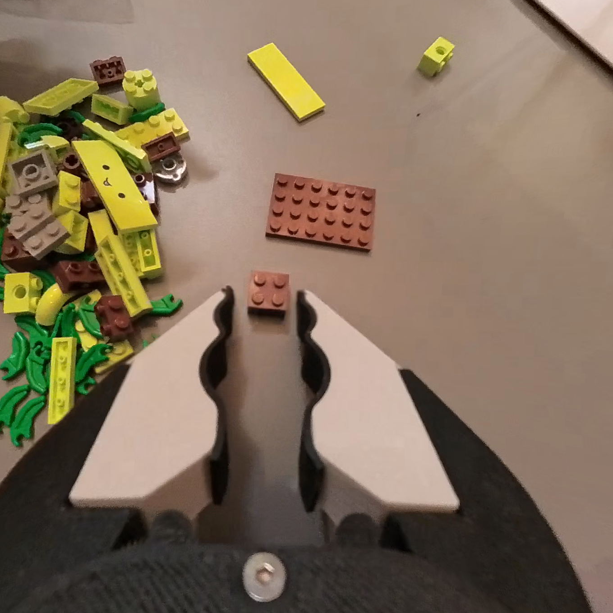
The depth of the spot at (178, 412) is 76 millimetres.
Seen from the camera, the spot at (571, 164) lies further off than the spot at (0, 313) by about 71 millimetres.
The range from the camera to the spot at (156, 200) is 158 millimetres.
